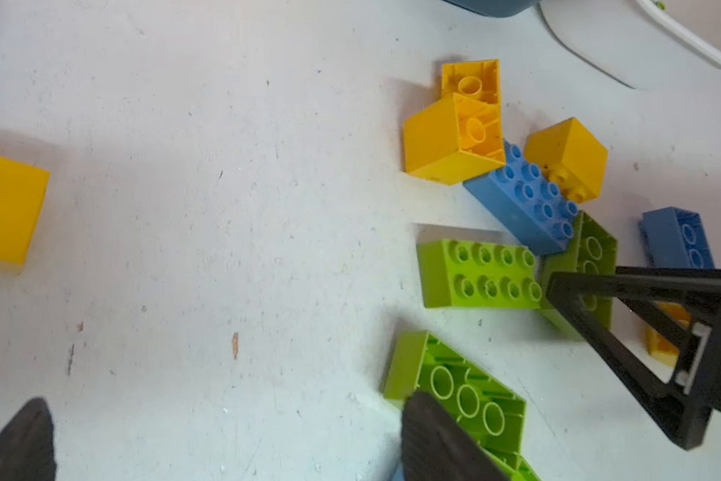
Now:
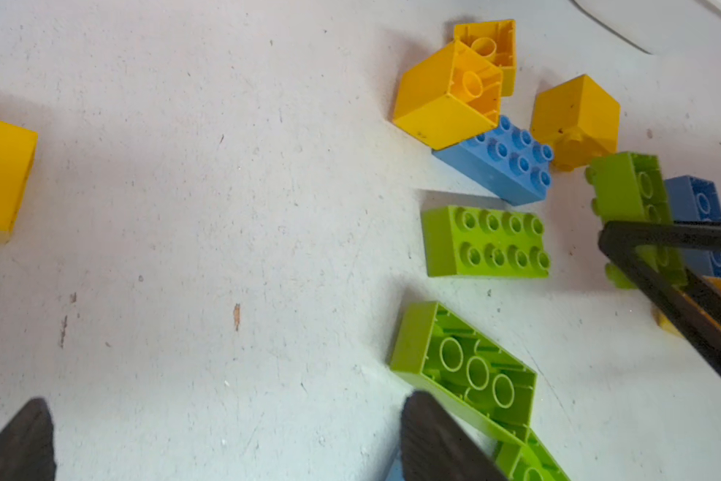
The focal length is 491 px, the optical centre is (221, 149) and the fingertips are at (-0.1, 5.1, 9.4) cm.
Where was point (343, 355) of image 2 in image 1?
[338, 383]
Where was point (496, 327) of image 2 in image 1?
[487, 355]
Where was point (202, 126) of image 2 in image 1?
[202, 162]
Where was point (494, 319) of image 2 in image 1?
[485, 348]
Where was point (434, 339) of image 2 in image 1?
[425, 367]
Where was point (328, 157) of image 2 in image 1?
[323, 192]
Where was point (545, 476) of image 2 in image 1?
out of view
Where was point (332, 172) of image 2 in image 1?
[327, 206]
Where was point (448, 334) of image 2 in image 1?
[439, 362]
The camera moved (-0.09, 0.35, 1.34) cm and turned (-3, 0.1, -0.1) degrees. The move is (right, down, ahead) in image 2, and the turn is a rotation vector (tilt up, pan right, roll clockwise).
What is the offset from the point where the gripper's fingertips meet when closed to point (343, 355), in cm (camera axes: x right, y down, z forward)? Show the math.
Same point in image 1: (338, 383)
Lens distortion: small
With the camera's turn undone = (338, 383) rotated by (3, -0.1, 0.1) degrees = (334, 352)
Shift in x = 334 - 343 = -9 px, too small to triangulate
Depth by eye ~ 21.9 cm
Right of the camera ~ 5.4 cm
Down from the camera ~ 8.6 cm
Offset = (right, down, depth) - fingertips = (5.4, 8.6, 21.9) - (-0.1, 5.1, 9.4) = (5.5, 3.5, 12.5) cm
Would the fingertips close on that exact spot? no
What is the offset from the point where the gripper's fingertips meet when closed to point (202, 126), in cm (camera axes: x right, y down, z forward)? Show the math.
Same point in image 1: (202, 162)
Lens distortion: small, but non-square pixels can throw off triangulation
Depth by eye ~ 22.2 cm
Right of the camera = (x - centre x) * depth / focal length = (202 - 221) * 22.2 / 491 = -0.9 cm
Down from the camera = (y - centre y) * depth / focal length = (126 - 149) * 22.2 / 491 = -1.0 cm
Offset = (right, down, depth) - fingertips = (-0.9, -1.0, 22.2) - (-0.1, 5.1, 9.4) = (-0.8, -6.1, 12.8) cm
Would the fingertips close on that exact spot? no
